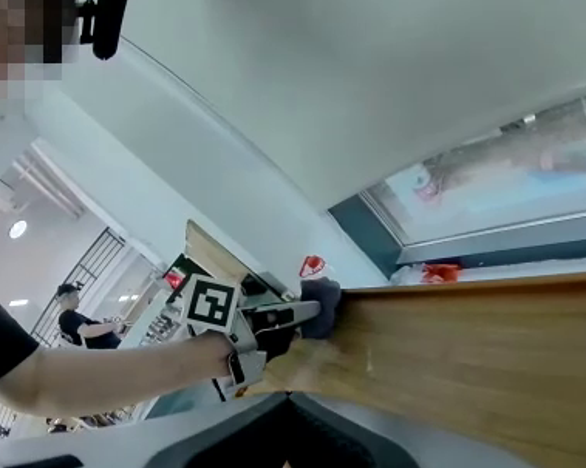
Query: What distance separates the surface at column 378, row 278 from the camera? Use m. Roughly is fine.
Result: 0.72 m
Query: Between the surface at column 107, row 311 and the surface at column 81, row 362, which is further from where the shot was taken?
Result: the surface at column 107, row 311
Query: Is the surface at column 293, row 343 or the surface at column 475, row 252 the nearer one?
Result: the surface at column 293, row 343
